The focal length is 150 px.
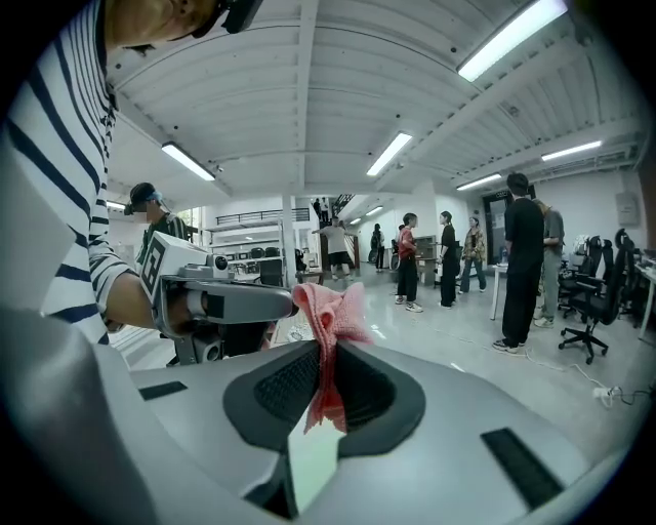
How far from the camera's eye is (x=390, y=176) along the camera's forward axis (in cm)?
315.2

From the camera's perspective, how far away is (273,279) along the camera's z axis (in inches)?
116.26

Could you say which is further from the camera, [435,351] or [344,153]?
[344,153]

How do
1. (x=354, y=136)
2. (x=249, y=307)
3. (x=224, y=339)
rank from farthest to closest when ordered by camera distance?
1. (x=354, y=136)
2. (x=224, y=339)
3. (x=249, y=307)

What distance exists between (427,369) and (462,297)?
3520mm

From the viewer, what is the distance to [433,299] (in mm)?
2603

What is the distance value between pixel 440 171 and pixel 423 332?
367.6 centimetres

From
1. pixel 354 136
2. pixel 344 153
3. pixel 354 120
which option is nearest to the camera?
pixel 354 120

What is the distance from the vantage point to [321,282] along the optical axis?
330.7 cm

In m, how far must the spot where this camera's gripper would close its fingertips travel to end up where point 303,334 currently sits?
1.051

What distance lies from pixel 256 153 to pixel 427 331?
3.601 m

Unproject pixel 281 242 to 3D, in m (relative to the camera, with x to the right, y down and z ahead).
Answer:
(-1.026, -0.455, 3.253)

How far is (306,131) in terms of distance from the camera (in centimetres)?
183.9

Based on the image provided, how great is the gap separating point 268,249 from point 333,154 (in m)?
2.282

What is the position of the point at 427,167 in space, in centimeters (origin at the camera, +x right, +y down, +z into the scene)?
(219.8, -212.9, 276.9)

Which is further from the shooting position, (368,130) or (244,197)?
(244,197)

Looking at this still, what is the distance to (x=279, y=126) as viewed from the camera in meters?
1.622

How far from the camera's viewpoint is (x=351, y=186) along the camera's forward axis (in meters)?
3.761

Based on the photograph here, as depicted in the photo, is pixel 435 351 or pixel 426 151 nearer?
pixel 435 351

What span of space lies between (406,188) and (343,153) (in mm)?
2608

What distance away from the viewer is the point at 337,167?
2974mm

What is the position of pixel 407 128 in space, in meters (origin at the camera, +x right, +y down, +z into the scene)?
(1.184, -2.032, 1.743)

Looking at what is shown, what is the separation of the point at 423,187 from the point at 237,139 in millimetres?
4281

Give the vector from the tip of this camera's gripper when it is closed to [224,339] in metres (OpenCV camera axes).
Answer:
(-0.113, 0.035, 0.042)

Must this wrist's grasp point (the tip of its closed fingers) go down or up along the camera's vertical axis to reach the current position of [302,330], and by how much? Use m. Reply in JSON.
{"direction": "down", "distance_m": 0.446}

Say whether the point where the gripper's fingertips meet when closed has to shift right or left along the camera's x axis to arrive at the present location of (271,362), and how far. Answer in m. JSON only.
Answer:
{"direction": "left", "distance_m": 0.024}

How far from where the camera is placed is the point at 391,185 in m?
3.832
